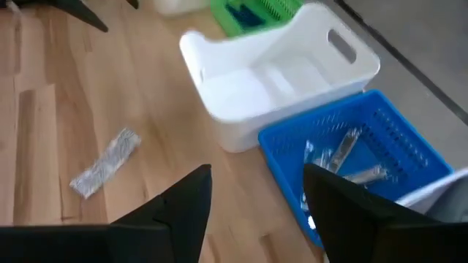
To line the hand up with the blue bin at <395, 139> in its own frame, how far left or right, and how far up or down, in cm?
Right: 16.0cm, down: 4.2cm.

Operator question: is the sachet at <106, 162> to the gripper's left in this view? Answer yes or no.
Yes.

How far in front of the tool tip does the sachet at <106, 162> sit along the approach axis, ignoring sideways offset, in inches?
5.7in.

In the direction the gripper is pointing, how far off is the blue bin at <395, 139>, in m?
0.141m.

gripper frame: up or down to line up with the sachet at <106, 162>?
Down.

